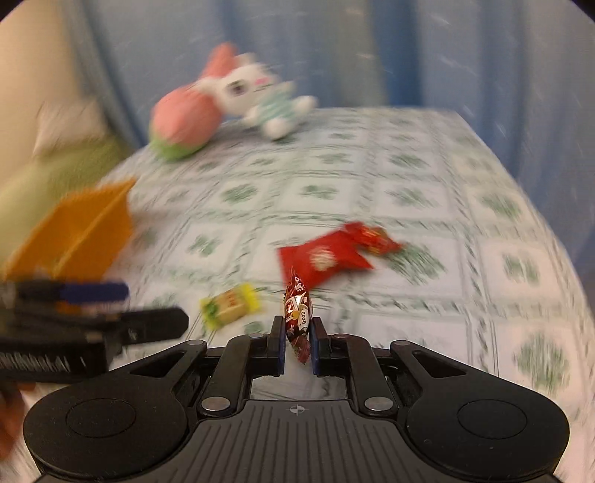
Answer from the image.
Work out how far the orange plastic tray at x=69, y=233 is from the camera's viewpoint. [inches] That's 13.9 inches.
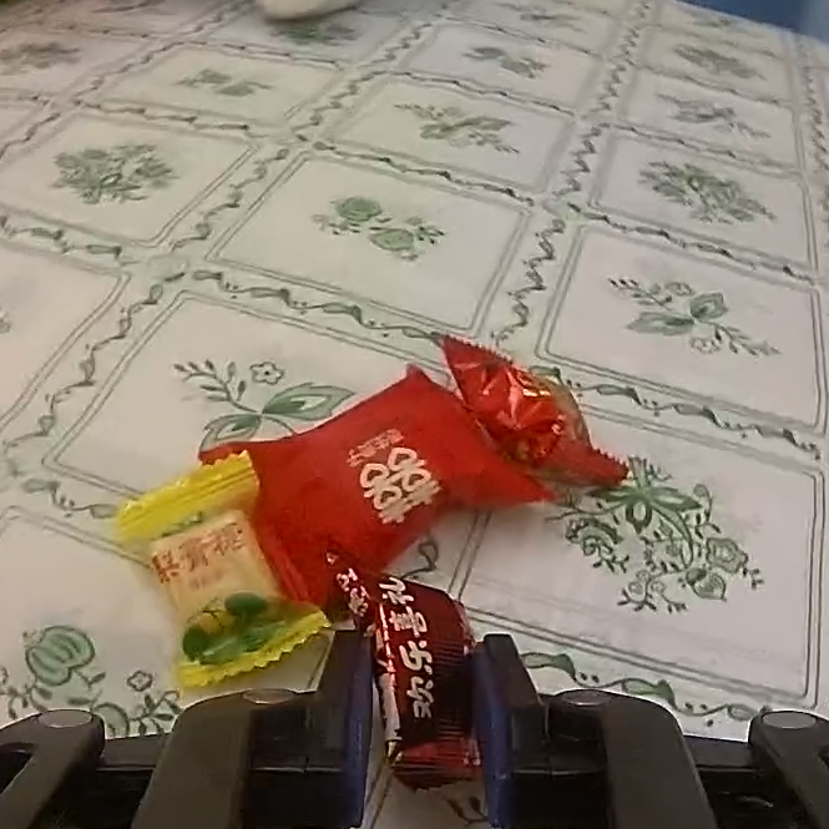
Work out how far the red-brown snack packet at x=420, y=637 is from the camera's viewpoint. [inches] That's 5.4 inches.
